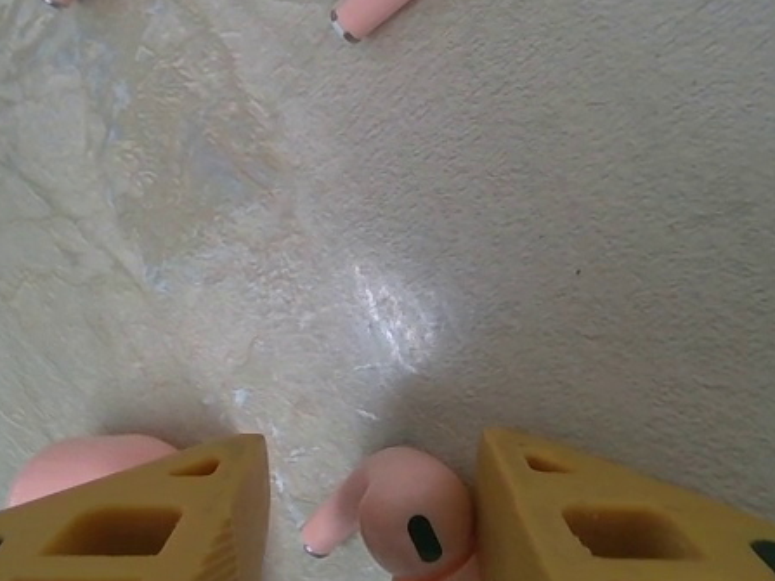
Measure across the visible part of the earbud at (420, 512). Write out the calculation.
Physical size ≈ 1.5 cm
Opposite edges: (388, 570), (447, 466)
Apparent size = √((447 - 388)² + (570 - 466)²) = 120 px
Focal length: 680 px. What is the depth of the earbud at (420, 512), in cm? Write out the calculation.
Distance from the camera = focal length × physical size / apparent size = 680 × 1.5 / 120 = 8.5 cm
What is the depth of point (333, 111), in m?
0.110
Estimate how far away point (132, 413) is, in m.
0.136
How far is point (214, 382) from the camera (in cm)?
12.4
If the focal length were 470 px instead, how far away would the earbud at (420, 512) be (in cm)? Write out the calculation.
Distance from the camera = focal length × physical size / apparent size = 470 × 1.5 / 120 = 5.9 cm
